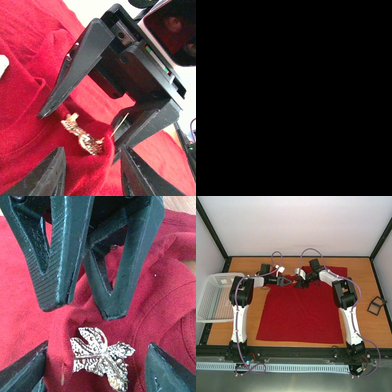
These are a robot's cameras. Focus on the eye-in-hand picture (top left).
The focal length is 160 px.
Question: Please report the distance between the lens and the spot at (158,99).
Answer: Depth: 140 millimetres.

Question: Please report the distance between the lens and the spot at (168,68).
Answer: Depth: 135 millimetres.

Question: Please report the distance between the lens and the spot at (99,126).
Answer: Depth: 131 millimetres.

Question: Please report the distance between the lens and the spot at (187,18).
Answer: Depth: 81 millimetres.

Question: Please report the distance between the lens and the spot at (114,14).
Answer: Depth: 122 millimetres.

